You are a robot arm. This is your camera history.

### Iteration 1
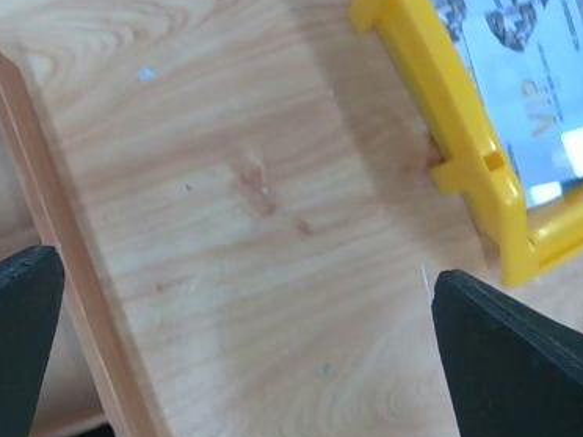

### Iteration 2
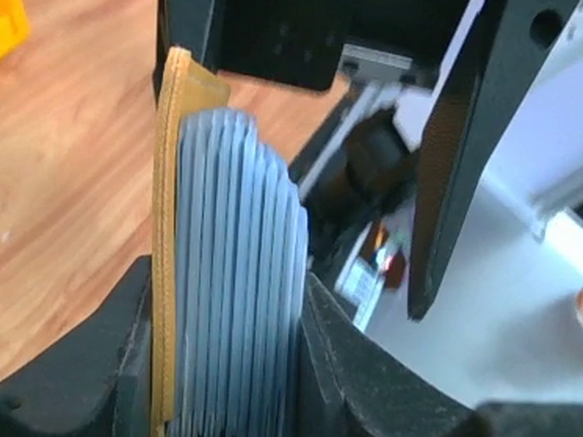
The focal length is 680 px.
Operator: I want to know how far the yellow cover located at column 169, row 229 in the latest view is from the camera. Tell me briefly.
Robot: Approximately 4.2 inches.
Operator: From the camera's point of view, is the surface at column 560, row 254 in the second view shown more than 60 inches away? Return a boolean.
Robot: false
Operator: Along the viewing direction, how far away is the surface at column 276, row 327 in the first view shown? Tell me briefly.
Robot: Roughly 13.0 inches.
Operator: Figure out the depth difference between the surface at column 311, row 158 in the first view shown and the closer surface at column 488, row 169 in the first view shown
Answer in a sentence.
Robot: The surface at column 311, row 158 in the first view shown is farther by 2.9 inches.
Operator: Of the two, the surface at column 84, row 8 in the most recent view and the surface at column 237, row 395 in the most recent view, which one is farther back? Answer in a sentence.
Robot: My answer is the surface at column 84, row 8 in the most recent view.
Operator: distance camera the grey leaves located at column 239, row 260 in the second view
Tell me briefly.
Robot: Close to 4.1 inches.
